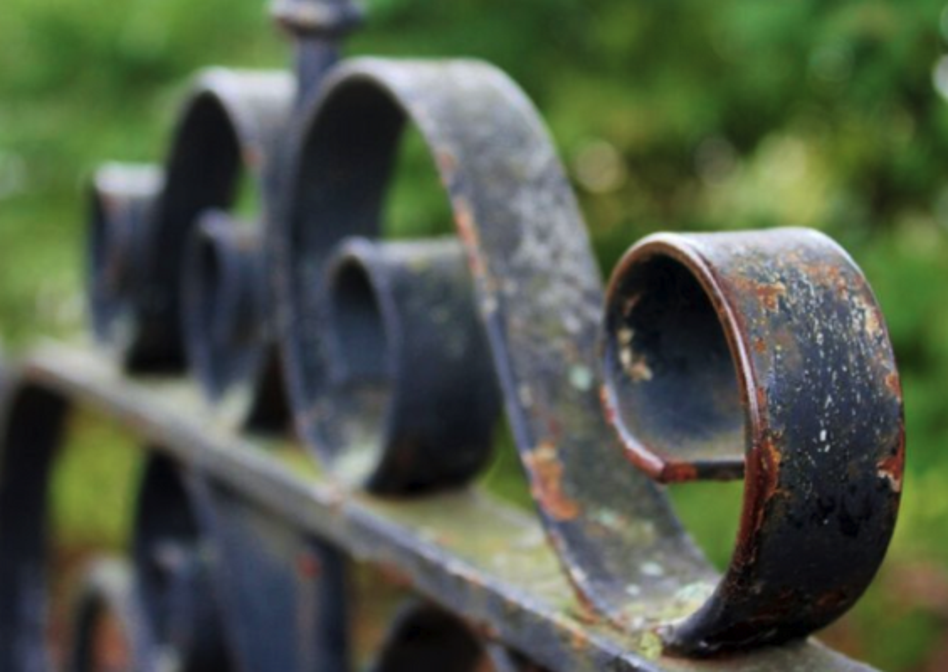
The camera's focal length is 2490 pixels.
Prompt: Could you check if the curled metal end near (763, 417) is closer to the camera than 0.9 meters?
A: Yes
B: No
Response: A: Yes

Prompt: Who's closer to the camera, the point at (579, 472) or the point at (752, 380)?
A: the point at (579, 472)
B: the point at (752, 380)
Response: B: the point at (752, 380)

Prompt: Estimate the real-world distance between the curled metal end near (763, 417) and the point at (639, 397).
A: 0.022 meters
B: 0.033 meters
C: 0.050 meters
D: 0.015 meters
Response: C: 0.050 meters

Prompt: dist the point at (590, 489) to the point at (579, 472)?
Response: 0.004 meters

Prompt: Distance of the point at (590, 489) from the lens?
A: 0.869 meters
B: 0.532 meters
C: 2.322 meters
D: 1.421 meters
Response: B: 0.532 meters

